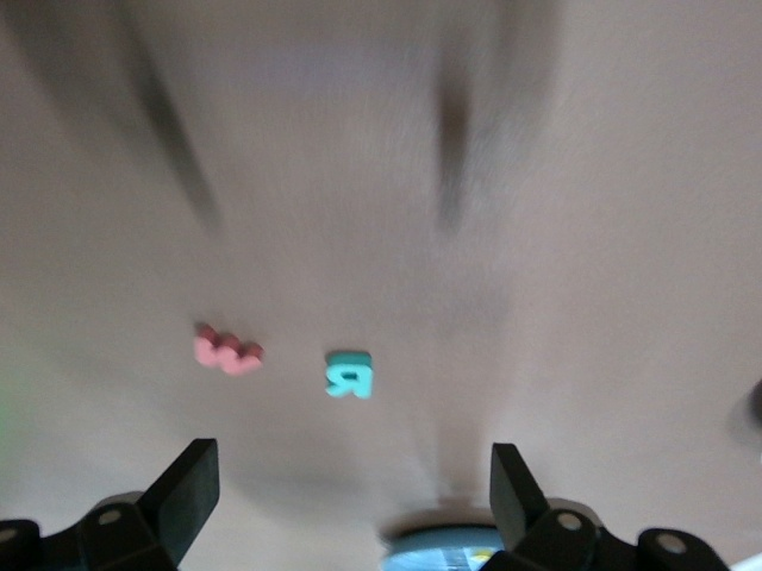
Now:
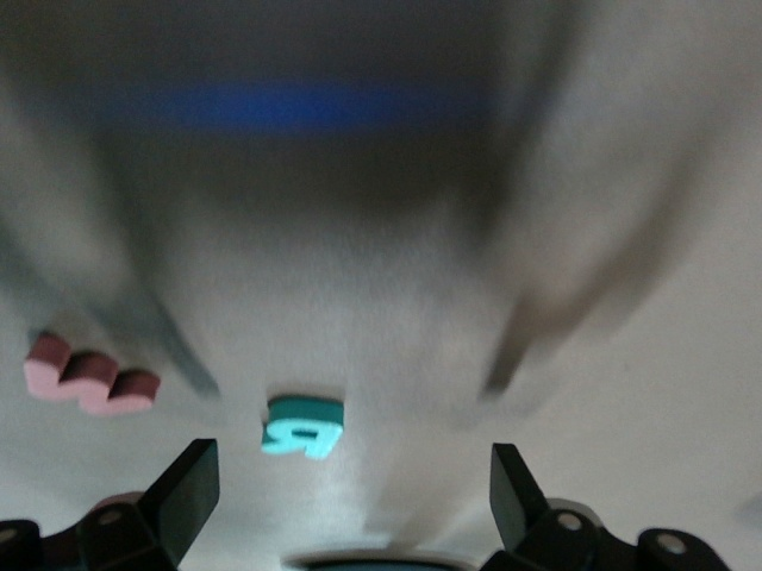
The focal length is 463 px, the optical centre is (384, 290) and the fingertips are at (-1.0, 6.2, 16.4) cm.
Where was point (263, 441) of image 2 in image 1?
[327, 385]
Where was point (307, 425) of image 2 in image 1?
[349, 368]
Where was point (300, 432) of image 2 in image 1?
[346, 375]
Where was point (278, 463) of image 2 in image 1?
[341, 405]
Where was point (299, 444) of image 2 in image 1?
[348, 385]
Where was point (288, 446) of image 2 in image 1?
[343, 388]
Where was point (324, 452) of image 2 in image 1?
[367, 391]
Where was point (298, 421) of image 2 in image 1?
[342, 366]
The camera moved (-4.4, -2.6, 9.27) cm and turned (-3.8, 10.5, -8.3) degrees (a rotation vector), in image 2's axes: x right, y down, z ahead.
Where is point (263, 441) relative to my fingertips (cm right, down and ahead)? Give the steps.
Same point in image 1: (327, 385)
Lens distortion: small
Without the rotation = (327, 385) rotated by (3.8, -10.5, 8.3) degrees = (228, 341)
Parallax in y = 341 - 441 = -100 px
Pixels from centre = 341 - 290 = 51 px
Depth = (focal length * move down - pixels from centre * move ahead) / parallax = (463 * (-2.6) - 51 * 9.27) / (-100) = (-1203.8 - 472.77) / (-100) = -1676.57 / (-100) = 16.8 cm
Right of the camera = (x - centre x) * depth / focal length = (263 - 384) * 16.8 / 463 = -4.4 cm
Down from the camera = (y - centre y) * depth / focal length = (441 - 290) * 16.8 / 463 = 5.5 cm
Offset = (right, down, depth) - fingertips = (-4.4, 5.5, 16.8) - (-1.0, 6.2, 16.4) = (-3.4, -0.7, 0.4) cm
Between the fingers? maybe
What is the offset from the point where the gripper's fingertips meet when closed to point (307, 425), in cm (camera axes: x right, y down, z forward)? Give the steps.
Same point in image 1: (349, 368)
Lens distortion: small
Without the rotation = (349, 368) rotated by (3.8, -10.5, 8.3) degrees = (253, 327)
Parallax in y = 327 - 425 = -98 px
Pixels from centre = 327 - 290 = 37 px
Depth = (focal length * move down - pixels from centre * move ahead) / parallax = (463 * (-2.6) - 37 * 9.27) / (-98) = (-1203.8 - 342.99) / (-98) = -1546.79 / (-98) = 15.8 cm
Right of the camera = (x - centre x) * depth / focal length = (307 - 384) * 15.8 / 463 = -2.6 cm
Down from the camera = (y - centre y) * depth / focal length = (425 - 290) * 15.8 / 463 = 4.6 cm
Offset = (right, down, depth) - fingertips = (-2.6, 4.6, 15.8) - (-1.0, 6.2, 16.4) = (-1.6, -1.6, -0.6) cm
Between the fingers? maybe
